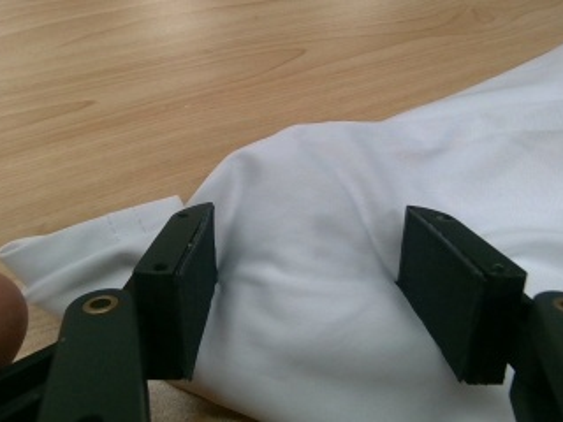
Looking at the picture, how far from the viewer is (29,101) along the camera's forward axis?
15.8 centimetres

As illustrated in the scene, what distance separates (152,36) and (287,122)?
8.9 cm

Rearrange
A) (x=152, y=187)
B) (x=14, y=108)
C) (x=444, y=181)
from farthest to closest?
(x=14, y=108) → (x=152, y=187) → (x=444, y=181)

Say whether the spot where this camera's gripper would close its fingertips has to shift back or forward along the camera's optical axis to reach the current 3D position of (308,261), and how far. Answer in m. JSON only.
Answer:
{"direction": "back", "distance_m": 0.019}

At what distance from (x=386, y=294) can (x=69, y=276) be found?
3.13 inches

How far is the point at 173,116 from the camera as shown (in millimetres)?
155

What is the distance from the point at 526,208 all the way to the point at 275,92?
0.106m

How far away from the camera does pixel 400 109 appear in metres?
0.163

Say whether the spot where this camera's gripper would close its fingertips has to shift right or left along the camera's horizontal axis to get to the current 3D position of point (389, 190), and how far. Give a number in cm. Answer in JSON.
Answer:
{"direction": "right", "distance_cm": 2.1}

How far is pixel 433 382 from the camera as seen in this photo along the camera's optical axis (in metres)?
0.083

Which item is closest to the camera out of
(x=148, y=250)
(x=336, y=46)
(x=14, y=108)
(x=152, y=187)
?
(x=148, y=250)

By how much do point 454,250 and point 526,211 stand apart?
48mm

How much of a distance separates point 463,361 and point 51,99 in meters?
0.175

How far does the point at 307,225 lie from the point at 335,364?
0.033 metres

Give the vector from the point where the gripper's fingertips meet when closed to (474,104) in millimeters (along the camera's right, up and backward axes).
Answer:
(59, 45, -20)

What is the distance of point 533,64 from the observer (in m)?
0.164

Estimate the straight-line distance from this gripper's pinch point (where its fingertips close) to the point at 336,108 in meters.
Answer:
0.072

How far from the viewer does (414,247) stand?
0.089 meters

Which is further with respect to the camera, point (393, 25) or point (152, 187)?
point (393, 25)

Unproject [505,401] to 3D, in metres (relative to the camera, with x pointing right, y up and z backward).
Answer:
(0.048, -0.041, -0.082)

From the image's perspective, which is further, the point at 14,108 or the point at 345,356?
the point at 14,108

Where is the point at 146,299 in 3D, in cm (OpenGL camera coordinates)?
(-2.4, -1.6, -6.8)

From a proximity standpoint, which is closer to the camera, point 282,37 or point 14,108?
point 14,108

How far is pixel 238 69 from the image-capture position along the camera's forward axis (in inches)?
6.86

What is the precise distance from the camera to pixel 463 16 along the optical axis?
0.678ft

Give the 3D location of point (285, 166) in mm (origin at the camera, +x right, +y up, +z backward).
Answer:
(1, 12, -102)

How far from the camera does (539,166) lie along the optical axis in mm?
117
